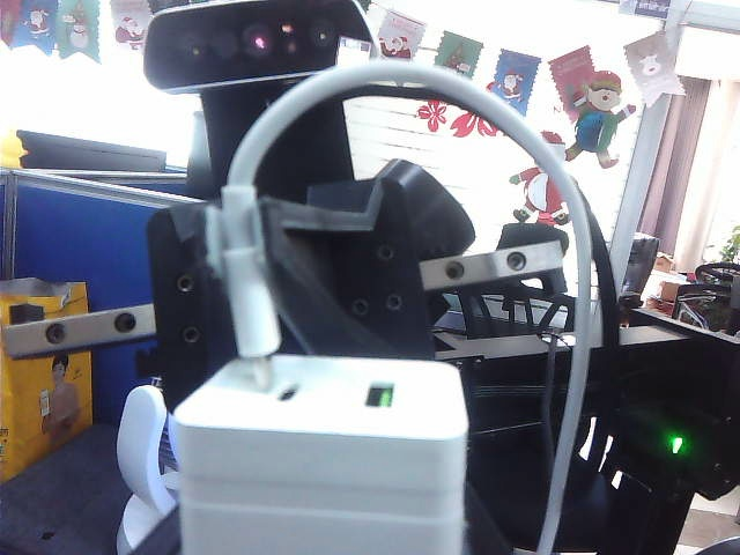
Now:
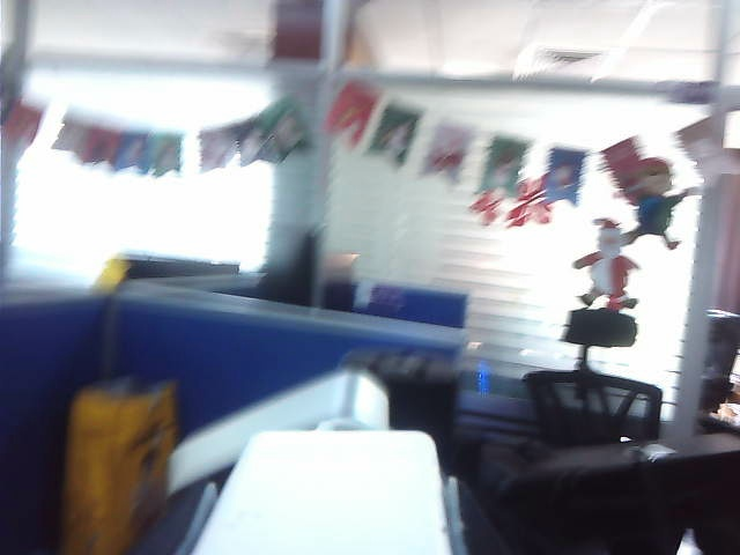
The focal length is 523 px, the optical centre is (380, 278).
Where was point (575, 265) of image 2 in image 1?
[512, 180]
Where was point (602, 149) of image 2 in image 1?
[553, 59]
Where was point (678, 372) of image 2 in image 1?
[598, 287]
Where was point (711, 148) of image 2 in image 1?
[655, 66]
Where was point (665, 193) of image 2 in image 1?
[608, 109]
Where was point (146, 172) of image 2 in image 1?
[50, 52]
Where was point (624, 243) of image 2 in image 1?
[564, 159]
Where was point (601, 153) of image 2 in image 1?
[551, 63]
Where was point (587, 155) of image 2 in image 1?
[537, 64]
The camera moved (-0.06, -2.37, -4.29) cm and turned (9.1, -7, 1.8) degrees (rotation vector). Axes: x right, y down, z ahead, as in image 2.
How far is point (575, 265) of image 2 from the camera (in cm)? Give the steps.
Same point in image 1: (512, 180)
Lens distortion: small
With the camera's turn undone = (512, 180) rotated by (-9.1, 7, -1.8) degrees = (578, 257)
Shift in y = 257 - 265 = -8 px, too small to triangulate
Depth ≈ 171.0 cm
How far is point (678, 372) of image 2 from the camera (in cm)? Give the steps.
Same point in image 1: (598, 287)
Lens distortion: small
With the camera's turn undone = (598, 287) rotated by (-9.1, 7, -1.8) degrees = (683, 366)
Shift in y = 366 - 372 = -6 px, too small to triangulate
Depth ≈ 167.5 cm
